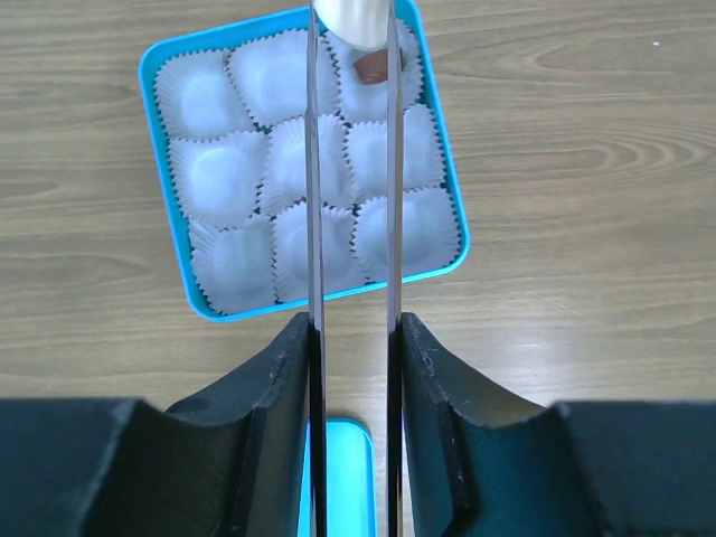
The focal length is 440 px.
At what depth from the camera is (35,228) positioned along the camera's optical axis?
336mm

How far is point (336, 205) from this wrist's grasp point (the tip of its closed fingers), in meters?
0.166

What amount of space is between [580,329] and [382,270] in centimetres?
16.1

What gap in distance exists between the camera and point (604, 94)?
0.329 meters

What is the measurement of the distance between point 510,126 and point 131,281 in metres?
0.313

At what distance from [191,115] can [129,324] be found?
16.6 cm

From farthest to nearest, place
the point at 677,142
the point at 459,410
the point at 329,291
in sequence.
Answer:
the point at 677,142 → the point at 329,291 → the point at 459,410

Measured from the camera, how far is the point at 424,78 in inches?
11.71

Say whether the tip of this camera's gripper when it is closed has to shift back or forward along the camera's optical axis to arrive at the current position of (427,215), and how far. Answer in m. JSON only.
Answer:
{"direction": "forward", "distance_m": 0.166}

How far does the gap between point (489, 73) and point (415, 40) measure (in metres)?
0.068

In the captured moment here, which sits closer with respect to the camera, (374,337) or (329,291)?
(329,291)

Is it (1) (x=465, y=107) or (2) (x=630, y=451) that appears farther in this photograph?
(1) (x=465, y=107)

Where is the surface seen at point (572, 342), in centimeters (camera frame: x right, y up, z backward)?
(16.1, -5.7, -33.1)

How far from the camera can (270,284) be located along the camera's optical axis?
0.313 metres

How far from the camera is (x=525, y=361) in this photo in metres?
0.331

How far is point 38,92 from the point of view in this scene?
33.6cm

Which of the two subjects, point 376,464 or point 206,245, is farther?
point 376,464

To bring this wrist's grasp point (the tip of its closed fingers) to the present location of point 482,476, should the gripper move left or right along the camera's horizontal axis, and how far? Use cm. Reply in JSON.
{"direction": "right", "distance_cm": 1.7}

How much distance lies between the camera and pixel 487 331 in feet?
1.088

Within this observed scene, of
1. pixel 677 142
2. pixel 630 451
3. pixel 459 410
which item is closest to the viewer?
pixel 630 451

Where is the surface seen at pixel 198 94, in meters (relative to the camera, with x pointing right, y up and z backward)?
(-0.118, 0.126, -0.317)

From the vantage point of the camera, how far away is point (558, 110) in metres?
0.330

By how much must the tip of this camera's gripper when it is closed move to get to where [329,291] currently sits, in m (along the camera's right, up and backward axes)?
(-0.019, 0.002, -0.151)

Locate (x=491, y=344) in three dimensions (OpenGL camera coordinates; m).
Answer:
(0.100, -0.058, -0.332)

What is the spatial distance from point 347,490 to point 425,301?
0.511ft

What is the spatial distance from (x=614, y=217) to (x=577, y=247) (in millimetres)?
36

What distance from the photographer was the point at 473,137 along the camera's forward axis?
331 mm
